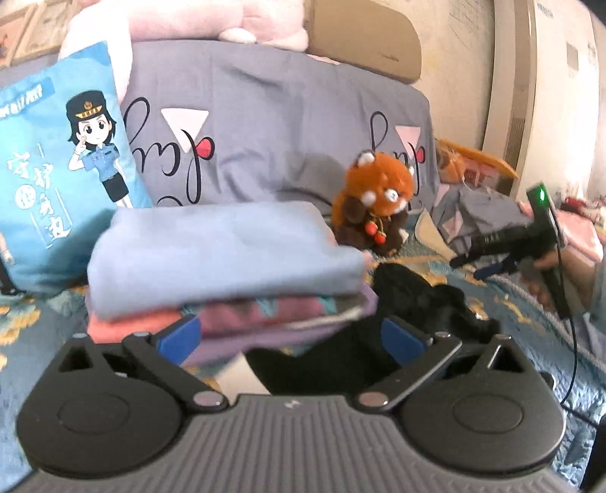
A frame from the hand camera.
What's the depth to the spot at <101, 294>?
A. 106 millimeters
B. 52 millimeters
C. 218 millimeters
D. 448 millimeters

C

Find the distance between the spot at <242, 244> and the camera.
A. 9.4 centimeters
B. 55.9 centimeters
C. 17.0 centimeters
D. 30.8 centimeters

D

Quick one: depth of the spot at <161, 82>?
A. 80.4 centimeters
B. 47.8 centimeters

B

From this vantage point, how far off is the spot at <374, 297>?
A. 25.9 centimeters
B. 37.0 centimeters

B

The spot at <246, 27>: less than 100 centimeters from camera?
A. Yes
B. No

A

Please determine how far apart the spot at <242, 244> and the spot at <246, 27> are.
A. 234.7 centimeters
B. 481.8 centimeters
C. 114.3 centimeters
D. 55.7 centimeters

D

